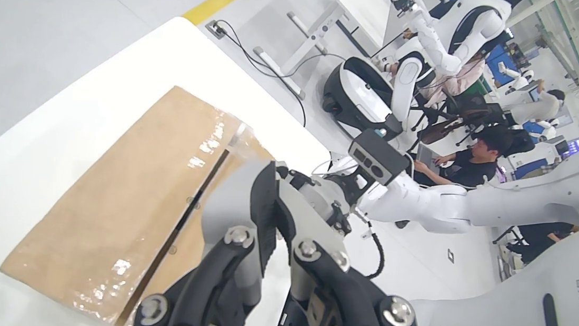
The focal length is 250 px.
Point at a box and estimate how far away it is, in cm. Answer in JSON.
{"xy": [122, 235], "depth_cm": 27.6}
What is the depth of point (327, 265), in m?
0.079
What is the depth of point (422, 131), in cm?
252.3
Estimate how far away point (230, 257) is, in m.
0.084
